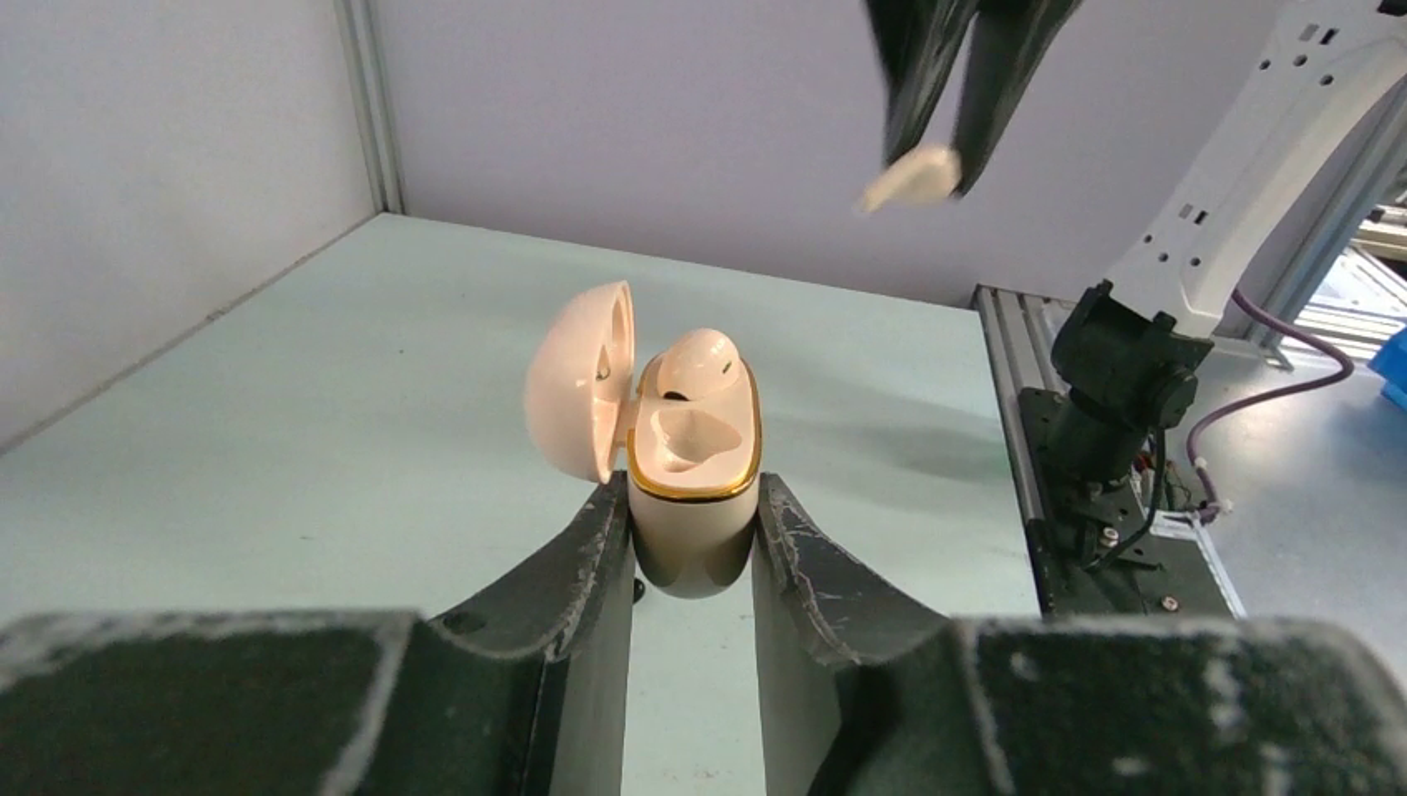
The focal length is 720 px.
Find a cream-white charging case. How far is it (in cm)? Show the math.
Position in the image: (686, 435)
Opposite edges: (562, 310), (748, 530)
Size in the image = sqrt((748 - 562)^2 + (530 - 310)^2) = 288 px
Real size ≈ 5.0 cm
Depth = focal length * real size / size in the image = 720 * 5.0 / 288 = 12.5 cm
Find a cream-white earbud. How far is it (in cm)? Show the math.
Position in the image: (701, 365)
Opposite edges: (657, 378), (738, 351)
Size in the image = sqrt((738 - 657)^2 + (378 - 351)^2) = 85 px
Real size ≈ 1.7 cm
Depth = focal length * real size / size in the image = 720 * 1.7 / 85 = 14.4 cm
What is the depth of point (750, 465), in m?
0.12
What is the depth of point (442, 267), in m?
0.76
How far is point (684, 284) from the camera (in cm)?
77.1
